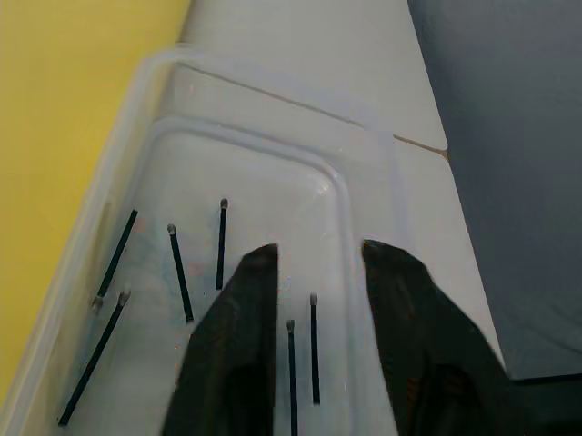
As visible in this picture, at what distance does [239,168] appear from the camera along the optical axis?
0.672 feet

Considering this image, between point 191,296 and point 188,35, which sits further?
point 188,35

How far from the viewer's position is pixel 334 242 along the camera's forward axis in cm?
20.7

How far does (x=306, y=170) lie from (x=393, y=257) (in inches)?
5.67

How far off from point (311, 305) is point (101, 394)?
0.321 feet

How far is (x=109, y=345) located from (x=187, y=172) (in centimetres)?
9.2

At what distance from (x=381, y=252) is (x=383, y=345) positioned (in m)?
0.02

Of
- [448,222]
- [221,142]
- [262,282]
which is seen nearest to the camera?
[262,282]

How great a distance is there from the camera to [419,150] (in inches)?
11.32

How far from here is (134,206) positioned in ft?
0.55

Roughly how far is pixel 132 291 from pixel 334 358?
0.10 metres

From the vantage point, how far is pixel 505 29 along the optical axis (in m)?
0.36

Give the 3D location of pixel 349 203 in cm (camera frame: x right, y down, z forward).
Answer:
(3.6, -1.0, 22.4)

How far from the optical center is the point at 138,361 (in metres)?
0.14

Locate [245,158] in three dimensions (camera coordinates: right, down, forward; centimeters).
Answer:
(-2.8, -3.6, 20.9)

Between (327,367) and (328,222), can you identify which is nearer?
(327,367)

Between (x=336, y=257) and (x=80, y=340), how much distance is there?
0.422 ft

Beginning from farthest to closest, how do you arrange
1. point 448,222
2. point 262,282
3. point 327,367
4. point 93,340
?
point 448,222, point 327,367, point 93,340, point 262,282

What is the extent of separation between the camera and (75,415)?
0.12m

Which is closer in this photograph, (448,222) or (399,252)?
(399,252)

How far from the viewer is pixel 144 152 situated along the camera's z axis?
0.18 metres

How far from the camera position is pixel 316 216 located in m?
0.21

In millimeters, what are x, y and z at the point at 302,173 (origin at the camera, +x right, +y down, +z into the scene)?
(6, -29, 221)
